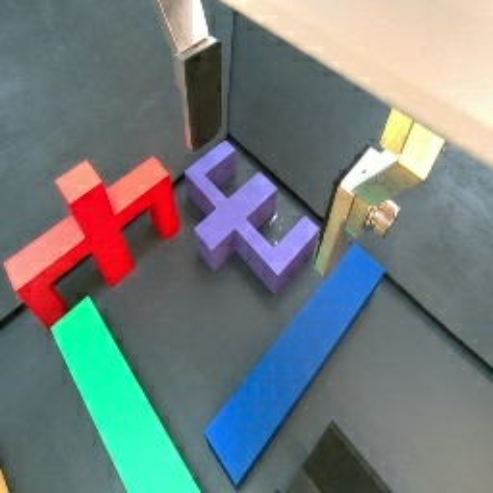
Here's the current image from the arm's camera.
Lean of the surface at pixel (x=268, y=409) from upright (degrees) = 88 deg
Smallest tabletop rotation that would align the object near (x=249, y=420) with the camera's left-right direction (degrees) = 44 deg
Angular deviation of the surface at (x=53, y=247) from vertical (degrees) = 89 deg
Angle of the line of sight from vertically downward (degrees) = 37 deg
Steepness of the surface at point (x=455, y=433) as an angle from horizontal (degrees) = 0 deg
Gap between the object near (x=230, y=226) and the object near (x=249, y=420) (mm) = 33 mm
